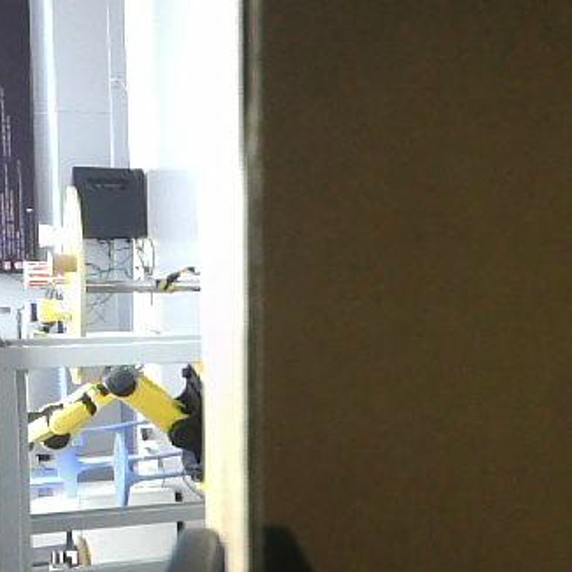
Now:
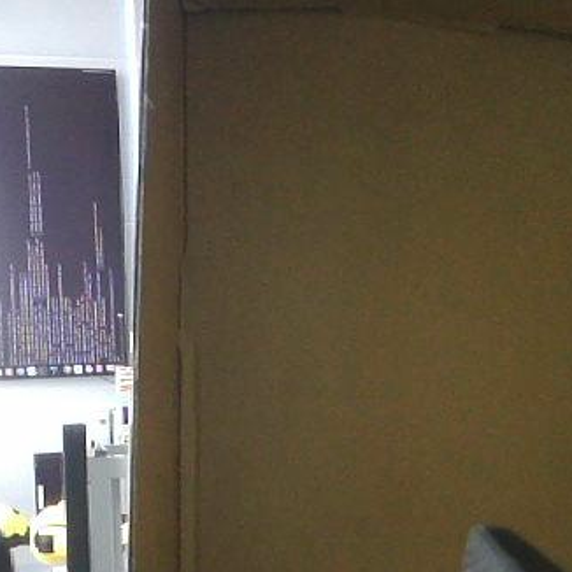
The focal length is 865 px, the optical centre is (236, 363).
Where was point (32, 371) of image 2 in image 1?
out of view
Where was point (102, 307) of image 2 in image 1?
[10, 201]
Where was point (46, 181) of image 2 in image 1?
out of view
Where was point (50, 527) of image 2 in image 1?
out of view
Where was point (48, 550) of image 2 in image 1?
out of view
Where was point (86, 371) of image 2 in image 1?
out of view
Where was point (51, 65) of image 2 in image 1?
out of view
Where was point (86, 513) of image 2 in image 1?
out of view
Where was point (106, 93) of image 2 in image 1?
out of view
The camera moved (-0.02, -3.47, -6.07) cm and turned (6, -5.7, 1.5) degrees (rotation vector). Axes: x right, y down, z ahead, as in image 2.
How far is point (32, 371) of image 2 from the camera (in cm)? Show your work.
Same point in image 1: out of view, so can't triangulate
Depth by eye ≈ 532.2 cm
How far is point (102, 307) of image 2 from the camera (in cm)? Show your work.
Same point in image 1: (10, 201)
Lens distortion: small
Corrected for the turn = (10, 201) rotated by (-6, 5.7, -1.5) degrees = (100, 300)
Disparity in y = 300 - 307 = -7 px, too small to triangulate
Depth by eye ≈ 537.8 cm
